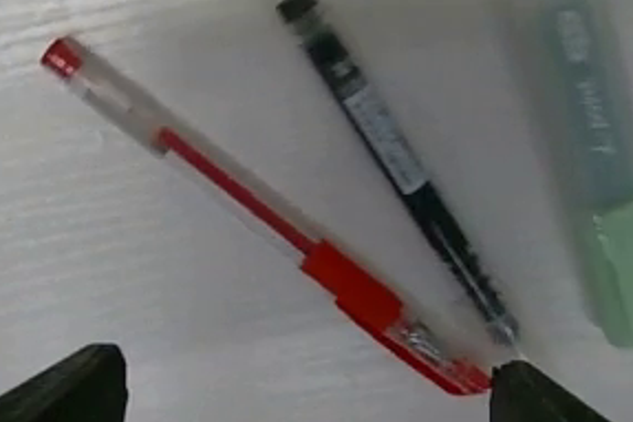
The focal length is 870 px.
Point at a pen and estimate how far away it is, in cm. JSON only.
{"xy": [378, 310], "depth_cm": 24.0}
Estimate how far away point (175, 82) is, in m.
0.220
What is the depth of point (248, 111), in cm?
22.3
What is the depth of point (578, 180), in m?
0.232
